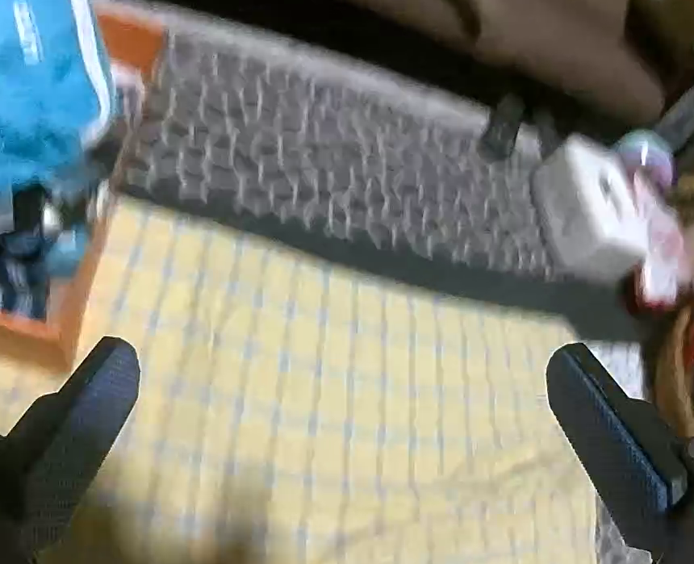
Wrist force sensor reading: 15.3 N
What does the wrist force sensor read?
15.3 N
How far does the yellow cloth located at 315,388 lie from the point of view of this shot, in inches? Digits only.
15.4
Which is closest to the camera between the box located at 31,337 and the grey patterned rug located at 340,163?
box
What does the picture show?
A gripper's two dark fingers reach over a pale checked cloth on a grey textured surface, with an orange-edged container on the left and a white box-like object among clutter on the right.
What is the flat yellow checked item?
Cloth
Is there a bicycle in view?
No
